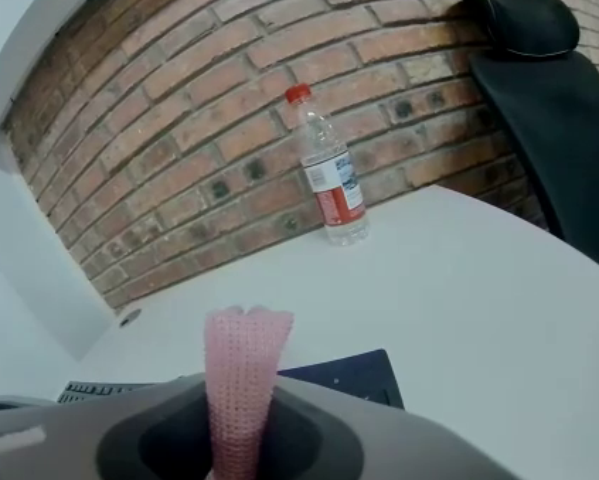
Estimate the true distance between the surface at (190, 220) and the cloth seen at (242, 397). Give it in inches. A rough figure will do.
About 16 in.
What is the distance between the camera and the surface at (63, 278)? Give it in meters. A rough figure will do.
Maybe 0.36 m.
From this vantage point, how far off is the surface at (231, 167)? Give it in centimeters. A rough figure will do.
About 38 cm from the camera.
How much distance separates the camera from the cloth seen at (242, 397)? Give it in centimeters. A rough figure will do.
Its depth is about 6 cm.
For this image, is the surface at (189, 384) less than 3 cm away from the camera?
No.
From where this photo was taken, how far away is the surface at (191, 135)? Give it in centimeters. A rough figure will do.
Maybe 35 cm.
